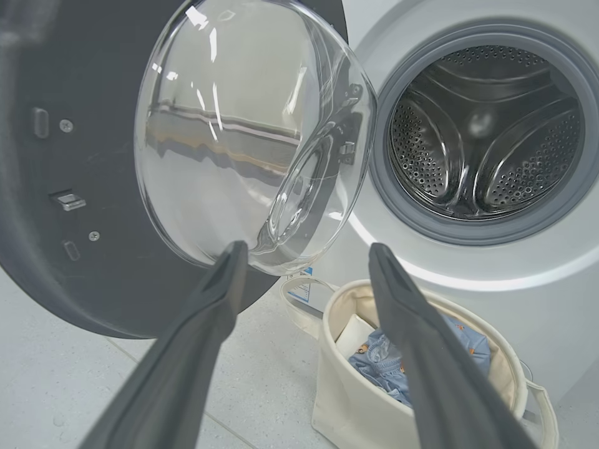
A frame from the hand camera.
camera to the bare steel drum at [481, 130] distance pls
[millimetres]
696
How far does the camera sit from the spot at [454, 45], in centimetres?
40.3
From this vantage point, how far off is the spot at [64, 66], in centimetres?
17.0
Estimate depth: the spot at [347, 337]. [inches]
22.5
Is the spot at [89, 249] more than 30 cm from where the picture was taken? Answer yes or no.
No.
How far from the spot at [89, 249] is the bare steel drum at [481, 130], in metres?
0.789
